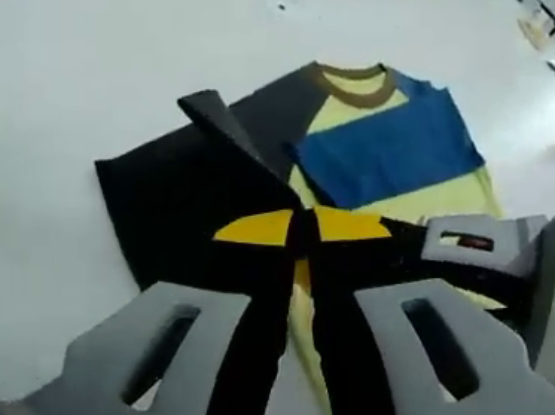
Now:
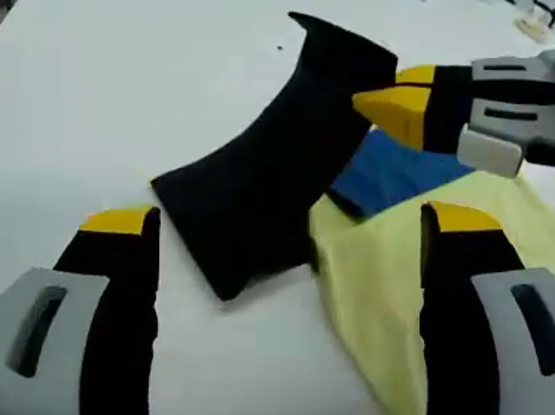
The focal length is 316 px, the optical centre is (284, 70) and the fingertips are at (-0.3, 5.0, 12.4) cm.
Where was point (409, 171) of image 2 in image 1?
[389, 169]
